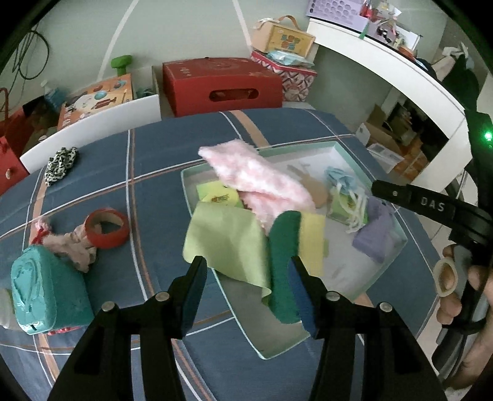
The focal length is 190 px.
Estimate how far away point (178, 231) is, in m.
0.215
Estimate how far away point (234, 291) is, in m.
0.189
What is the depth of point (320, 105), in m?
0.973
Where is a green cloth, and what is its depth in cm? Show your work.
Location: (228, 236)
Edges: (222, 273), (250, 211)
Size in pixels = sqrt((250 - 222)^2 + (273 - 211)^2) = 68 px
Physical size ≈ 7.3 cm
Distance = focal length * physical size / size in pixels = 190 * 7.3 / 68 = 20.4 cm
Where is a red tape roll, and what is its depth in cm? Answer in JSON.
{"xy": [115, 238], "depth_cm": 17.6}
